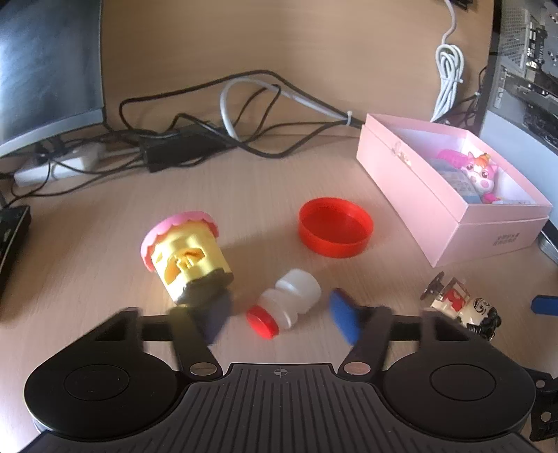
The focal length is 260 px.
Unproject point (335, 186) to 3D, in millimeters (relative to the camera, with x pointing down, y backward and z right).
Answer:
(-47, -277, 61)

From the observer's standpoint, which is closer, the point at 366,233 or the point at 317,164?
the point at 366,233

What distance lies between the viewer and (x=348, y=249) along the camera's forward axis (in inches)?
7.48

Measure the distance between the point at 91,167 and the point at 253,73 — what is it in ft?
0.846

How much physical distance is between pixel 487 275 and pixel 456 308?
0.300 ft

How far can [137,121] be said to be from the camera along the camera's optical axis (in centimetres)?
33.0

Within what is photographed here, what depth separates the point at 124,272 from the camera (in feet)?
0.565

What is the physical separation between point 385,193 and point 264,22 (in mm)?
275

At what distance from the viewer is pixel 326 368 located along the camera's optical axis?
6.2cm

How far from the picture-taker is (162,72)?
290 millimetres

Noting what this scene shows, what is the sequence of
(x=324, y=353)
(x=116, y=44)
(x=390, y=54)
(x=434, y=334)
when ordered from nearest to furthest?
(x=434, y=334), (x=324, y=353), (x=116, y=44), (x=390, y=54)

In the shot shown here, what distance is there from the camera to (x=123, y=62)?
0.264 meters

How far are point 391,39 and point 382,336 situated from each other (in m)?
0.413

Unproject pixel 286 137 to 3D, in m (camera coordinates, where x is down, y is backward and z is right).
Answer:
(-0.139, -0.373, 0.012)

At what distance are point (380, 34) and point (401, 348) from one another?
400mm

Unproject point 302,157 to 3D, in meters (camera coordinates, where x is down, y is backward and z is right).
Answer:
(-0.093, -0.326, 0.030)

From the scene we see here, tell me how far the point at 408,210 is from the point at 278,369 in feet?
0.692

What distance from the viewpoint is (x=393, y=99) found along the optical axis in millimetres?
359

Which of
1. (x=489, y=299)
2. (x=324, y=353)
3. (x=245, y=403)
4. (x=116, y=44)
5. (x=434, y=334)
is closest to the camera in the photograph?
(x=245, y=403)

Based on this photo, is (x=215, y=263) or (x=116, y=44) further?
(x=116, y=44)

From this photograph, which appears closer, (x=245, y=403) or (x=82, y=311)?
(x=245, y=403)

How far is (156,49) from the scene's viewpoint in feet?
0.870

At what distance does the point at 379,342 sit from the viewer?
70mm
